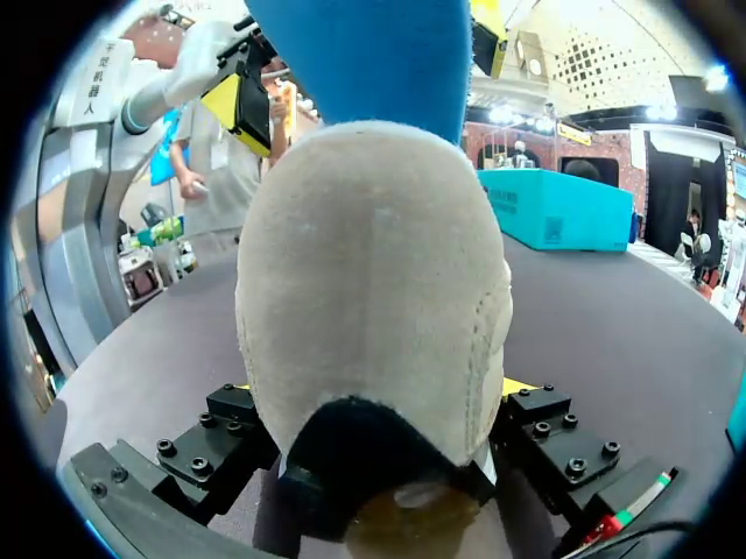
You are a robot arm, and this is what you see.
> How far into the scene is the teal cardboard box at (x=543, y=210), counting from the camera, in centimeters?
34 cm
